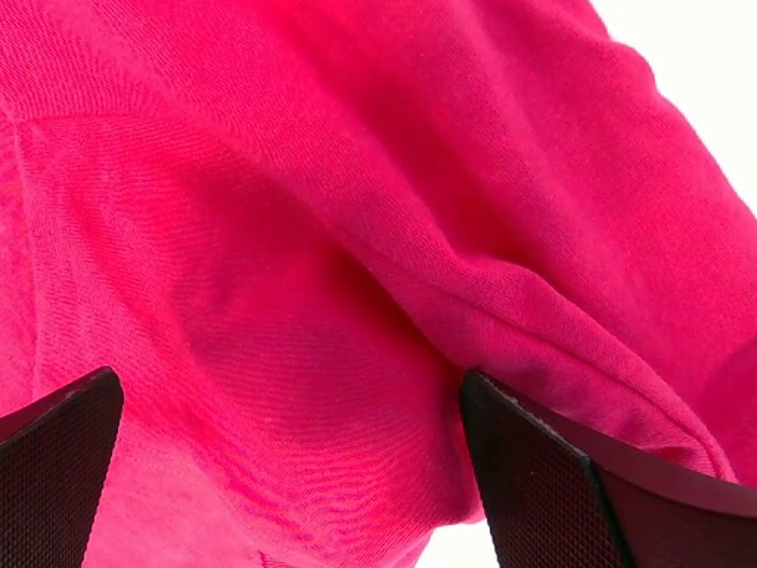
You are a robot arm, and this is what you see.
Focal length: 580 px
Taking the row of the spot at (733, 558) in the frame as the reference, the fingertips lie above it.
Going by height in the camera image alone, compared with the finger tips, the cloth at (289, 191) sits higher.
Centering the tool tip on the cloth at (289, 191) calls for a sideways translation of 0.001 metres to the right.
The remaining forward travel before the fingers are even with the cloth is 0.028 metres.
